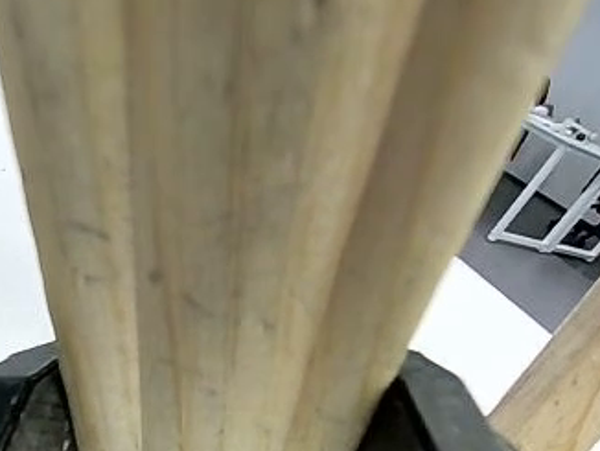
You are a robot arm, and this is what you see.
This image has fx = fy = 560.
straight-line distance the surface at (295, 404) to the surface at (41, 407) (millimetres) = 33
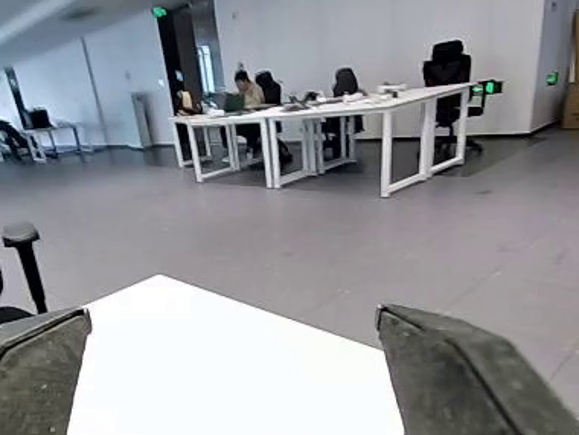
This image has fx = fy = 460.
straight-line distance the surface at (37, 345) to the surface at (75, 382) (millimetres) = 16
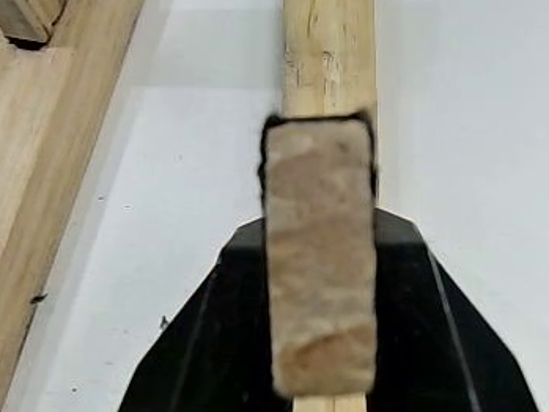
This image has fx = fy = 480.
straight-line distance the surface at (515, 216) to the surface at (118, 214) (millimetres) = 158
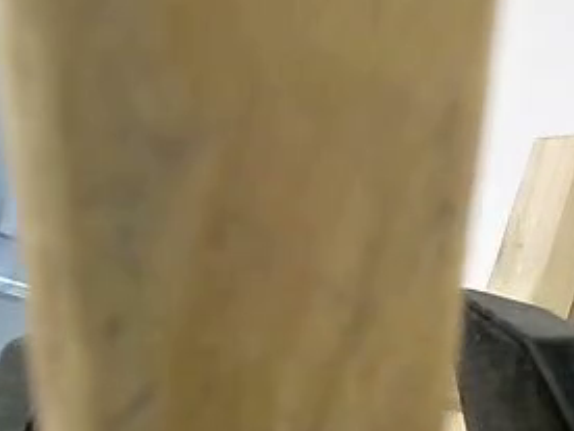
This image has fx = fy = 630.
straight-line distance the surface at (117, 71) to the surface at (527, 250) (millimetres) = 240
